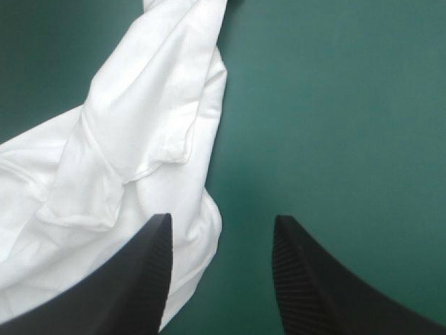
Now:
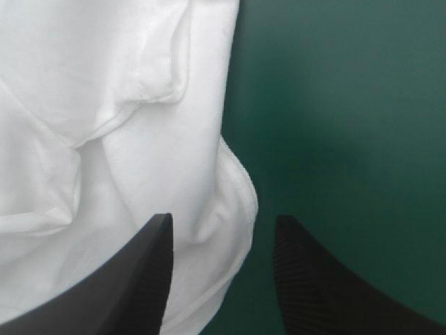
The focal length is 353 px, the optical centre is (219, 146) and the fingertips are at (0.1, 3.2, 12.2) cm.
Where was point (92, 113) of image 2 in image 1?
[136, 166]
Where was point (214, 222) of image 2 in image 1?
[197, 231]
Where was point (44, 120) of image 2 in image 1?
[113, 166]
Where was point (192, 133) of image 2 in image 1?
[190, 179]
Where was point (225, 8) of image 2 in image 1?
[212, 121]
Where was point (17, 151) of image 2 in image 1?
[93, 181]
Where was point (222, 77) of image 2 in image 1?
[209, 152]
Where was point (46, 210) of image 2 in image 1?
[101, 217]
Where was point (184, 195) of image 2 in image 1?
[181, 213]
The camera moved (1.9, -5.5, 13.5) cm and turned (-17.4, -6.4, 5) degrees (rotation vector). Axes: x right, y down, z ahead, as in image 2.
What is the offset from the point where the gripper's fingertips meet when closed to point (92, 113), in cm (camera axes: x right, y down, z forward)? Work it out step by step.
In image 1: (136, 166)
Lens distortion: small
Corrected for the turn = (136, 166) rotated by (17.4, 6.4, -5) degrees = (173, 63)
Disparity in x = 173 - 92 = 81 px
Pixels from centre = 173 - 219 = -46 px
Depth = (focal length · move right - pixels from centre · move ahead) / disparity = (353 · 1.9 - (-46) · 13.5) / 81 = (670.7 - (-621)) / 81 = 1291.7 / 81 = 15.9 cm
Right of the camera = (x - centre x) · depth / focal length = (92 - 219) · 15.9 / 353 = -5.7 cm
Down from the camera = (y - centre y) · depth / focal length = (113 - 146) · 15.9 / 353 = -1.5 cm
From the fingertips = (right, down, depth) - fingertips = (-5.7, -1.5, 15.9) - (0.1, 3.2, 12.2) = (-5.8, -4.7, 3.7) cm
Is that point where the fingertips would close? no
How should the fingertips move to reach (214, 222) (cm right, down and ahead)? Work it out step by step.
In image 1: (197, 231)
Lens distortion: small
Corrected for the turn = (197, 231) rotated by (17.4, 6.4, -5) degrees = (239, 122)
Disparity in y = 122 - 222 = -100 px
Pixels from centre = 122 - 146 = -24 px
Depth = (focal length · move down - pixels from centre · move ahead) / disparity = (353 · (-5.5) - (-24) · 13.5) / (-100) = (-1941.5 - (-324)) / (-100) = -1617.5 / (-100) = 16.2 cm
Right of the camera = (x - centre x) · depth / focal length = (214 - 219) · 16.2 / 353 = -0.2 cm
Down from the camera = (y - centre y) · depth / focal length = (222 - 146) · 16.2 / 353 = 3.5 cm
From the fingertips = (right, down, depth) - fingertips = (-0.2, 3.5, 16.2) - (0.1, 3.2, 12.2) = (-0.3, 0.3, 4.0) cm
Is that point where the fingertips would close? no
